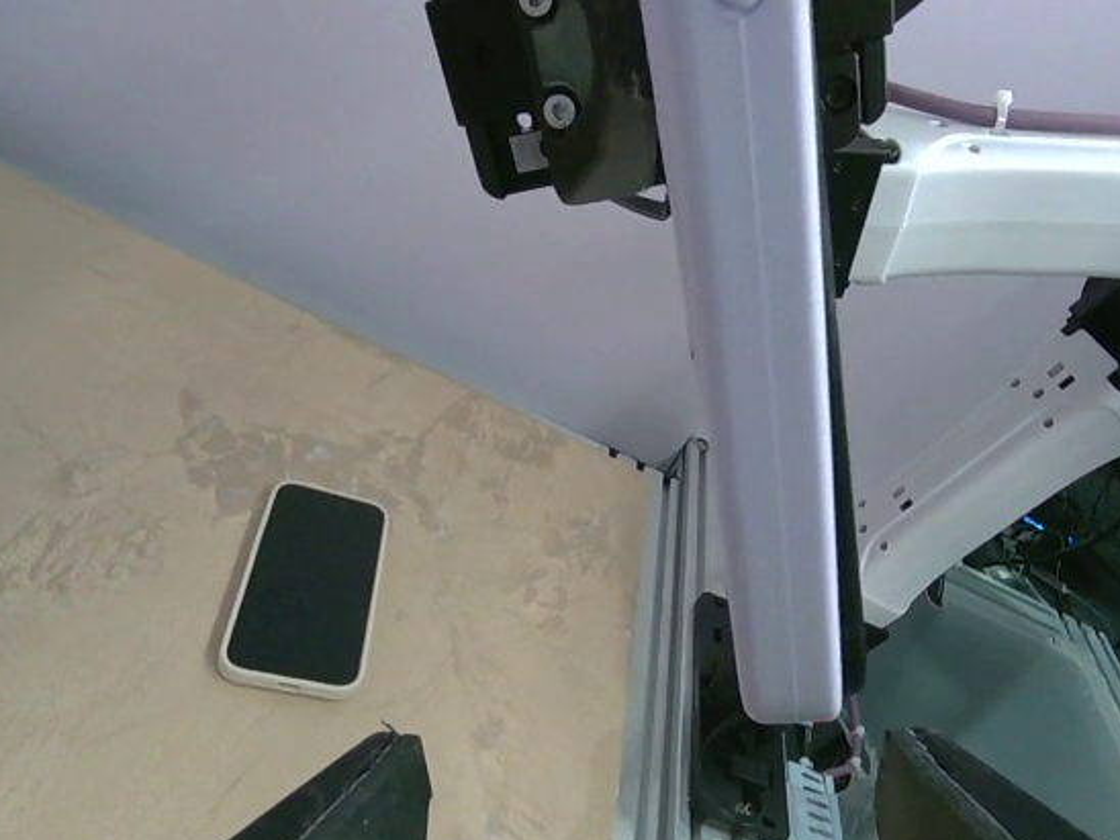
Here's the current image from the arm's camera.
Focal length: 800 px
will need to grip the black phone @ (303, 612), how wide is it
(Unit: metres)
0.073 m
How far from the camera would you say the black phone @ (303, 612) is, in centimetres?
45.6 cm
